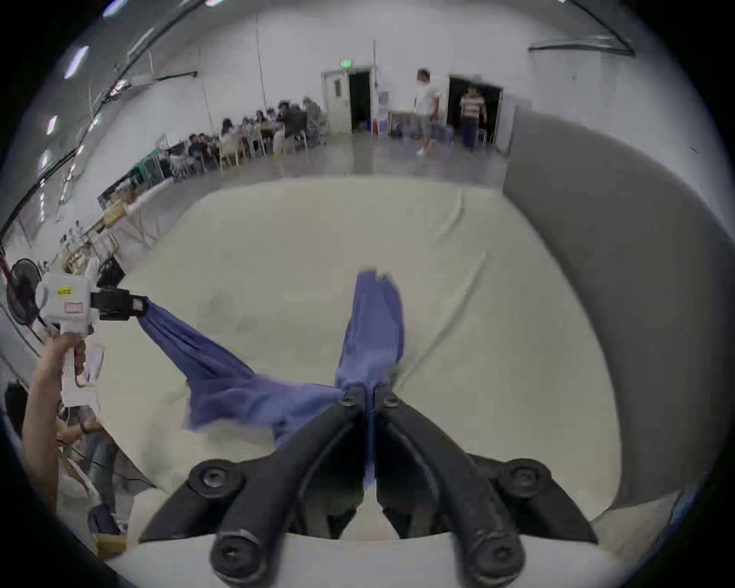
depth from camera for pixel (522, 202)
Give it in mm. Roughly is fine. Say it as you would aloud. seven hundred ninety-eight millimetres
depth from camera for pixel (451, 118)
Give it in mm. Roughly is fine. Say it as you would aloud. four thousand seven hundred fifty-two millimetres
depth from camera for pixel (270, 233)
Give it in mm. Roughly is fine. Say it as you would aloud. seven hundred forty-four millimetres
depth from camera for pixel (459, 384)
Give it in mm. Roughly is fine. Say it as you would aloud. three hundred seventy-three millimetres
depth from camera for pixel (282, 162)
Give it in mm. Roughly is fine. Say it as you would aloud. three thousand five hundred ten millimetres
depth from camera for pixel (272, 170)
Give it in mm. Roughly is fine. Say it as you would aloud. three thousand one hundred thirty-nine millimetres
